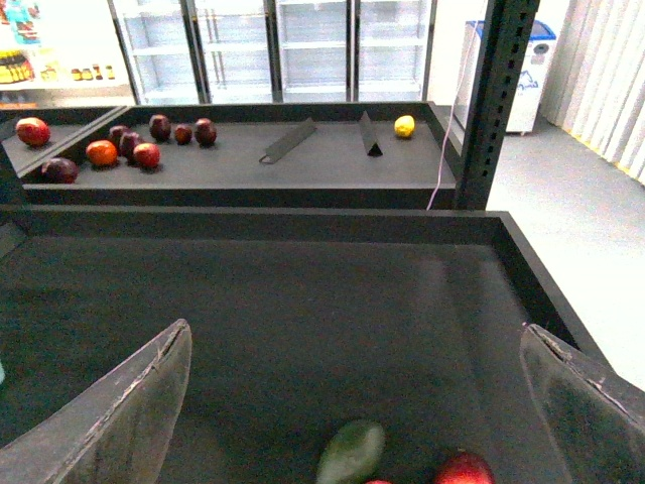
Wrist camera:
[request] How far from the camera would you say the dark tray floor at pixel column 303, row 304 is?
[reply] That's 709 mm.
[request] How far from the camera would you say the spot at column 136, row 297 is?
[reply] That's 731 mm.
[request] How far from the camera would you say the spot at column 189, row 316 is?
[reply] That's 689 mm.
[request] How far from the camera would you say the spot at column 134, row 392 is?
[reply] That's 73 mm.
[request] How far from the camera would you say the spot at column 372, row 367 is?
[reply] That's 591 mm.
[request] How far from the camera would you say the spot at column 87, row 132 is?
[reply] That's 1304 mm.
